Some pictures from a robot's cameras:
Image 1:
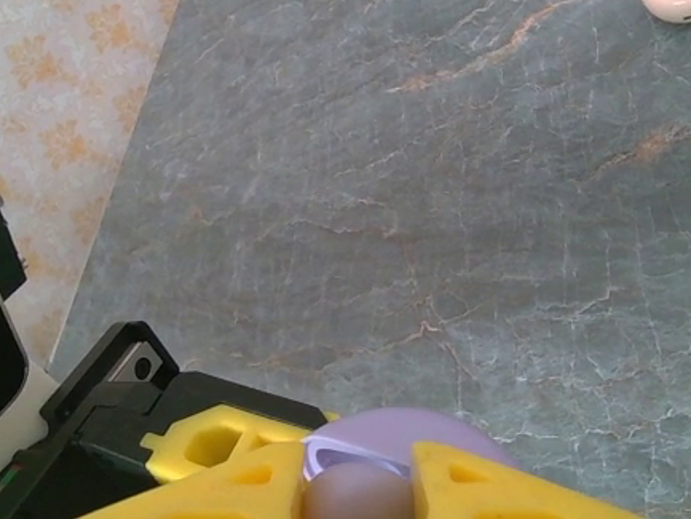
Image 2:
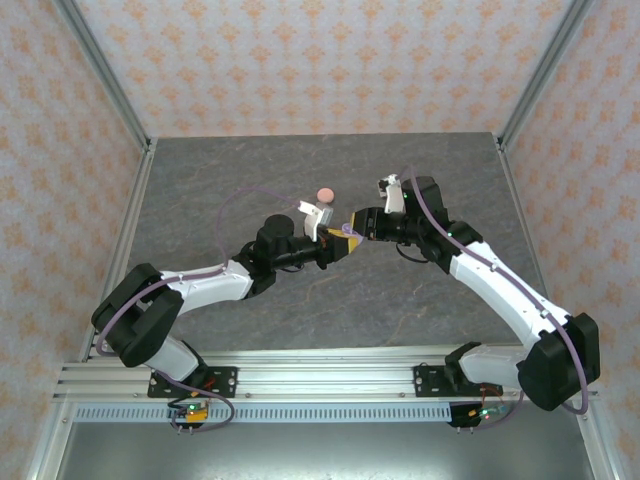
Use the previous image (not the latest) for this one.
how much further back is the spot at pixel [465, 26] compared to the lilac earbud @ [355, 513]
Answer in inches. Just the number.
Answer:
11.9
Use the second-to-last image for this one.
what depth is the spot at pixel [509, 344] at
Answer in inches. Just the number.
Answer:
12.6
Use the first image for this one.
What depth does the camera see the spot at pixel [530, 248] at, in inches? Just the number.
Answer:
12.8
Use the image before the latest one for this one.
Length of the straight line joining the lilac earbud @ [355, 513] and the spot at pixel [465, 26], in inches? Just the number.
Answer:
14.3
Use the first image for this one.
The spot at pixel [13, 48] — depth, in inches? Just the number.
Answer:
25.7
